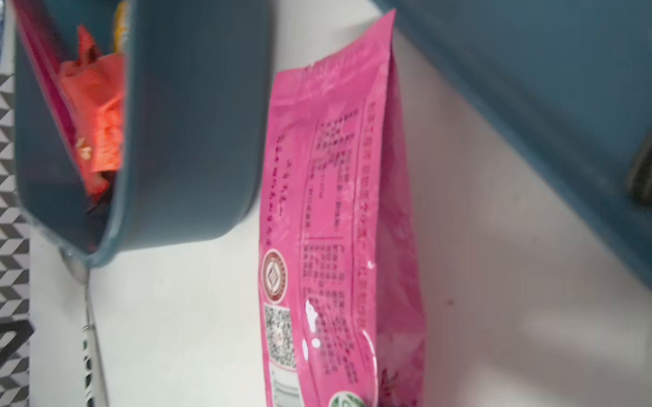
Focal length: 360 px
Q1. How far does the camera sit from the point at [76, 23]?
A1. around 28.6 centimeters

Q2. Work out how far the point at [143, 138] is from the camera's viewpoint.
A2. around 13.4 centimeters

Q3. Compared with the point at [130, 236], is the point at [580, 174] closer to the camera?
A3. yes

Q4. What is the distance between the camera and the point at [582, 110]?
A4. around 9.3 centimeters

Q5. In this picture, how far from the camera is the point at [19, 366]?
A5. around 61.7 centimeters

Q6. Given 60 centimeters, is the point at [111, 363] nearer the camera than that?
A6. yes

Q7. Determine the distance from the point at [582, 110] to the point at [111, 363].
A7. around 35.7 centimeters

